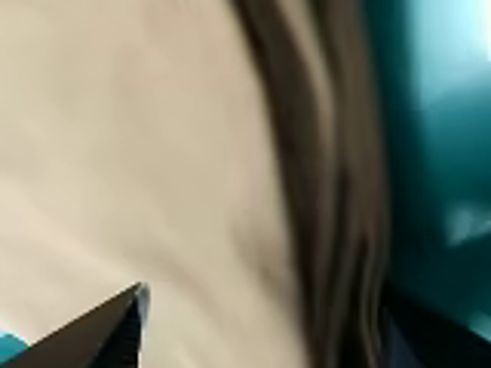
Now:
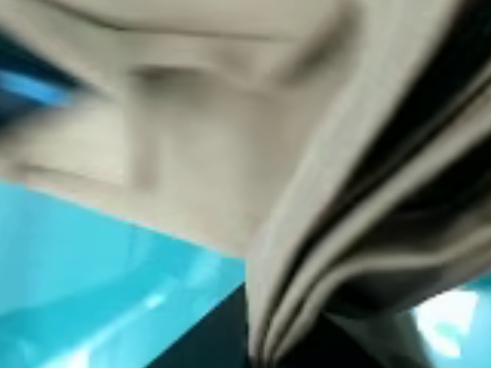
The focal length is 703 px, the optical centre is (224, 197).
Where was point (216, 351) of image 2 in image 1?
on the gripper
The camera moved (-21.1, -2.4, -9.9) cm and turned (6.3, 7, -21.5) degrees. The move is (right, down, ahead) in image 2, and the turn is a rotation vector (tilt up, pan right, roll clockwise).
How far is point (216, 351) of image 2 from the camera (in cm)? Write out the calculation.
Match in image 1: it moves with the camera, so can't triangulate
Depth by eye ≈ 12.9 cm
